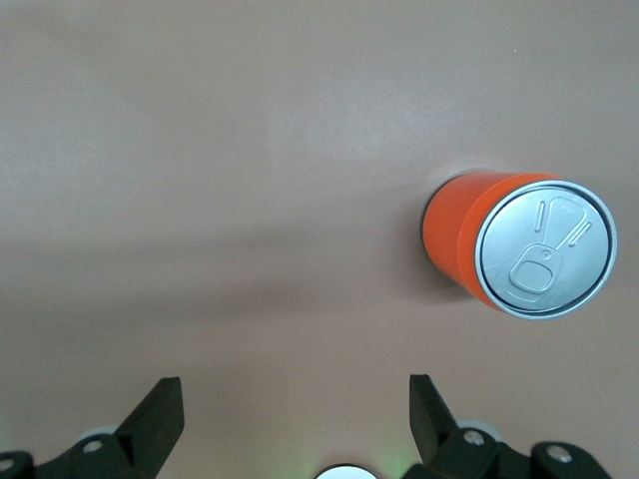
Q: i need the depth for point (507, 275)
Answer in a sentence.
A: I'd estimate 17.5 in.
Q: i need the depth for point (388, 20)
Answer in a sentence.
A: I'd estimate 23.0 in.
Q: i need the depth for point (465, 175)
Answer in a sentence.
A: I'd estimate 24.0 in.
Q: i need the depth for point (174, 300)
Answer in a sentence.
A: I'd estimate 26.3 in.
Q: i need the depth for point (582, 112)
Answer in a sentence.
A: I'd estimate 23.9 in.
Q: i need the depth for point (268, 212)
Answer in a sentence.
A: I'd estimate 25.1 in.
Q: Work out how far point (109, 304) is from the camera's viewpoint. Tell me briefly.
A: 26.3 in or so.
Q: What is the distance between point (507, 275) and point (174, 300), measured point to point? Tell me briefly.
A: Roughly 20.6 in in a straight line.
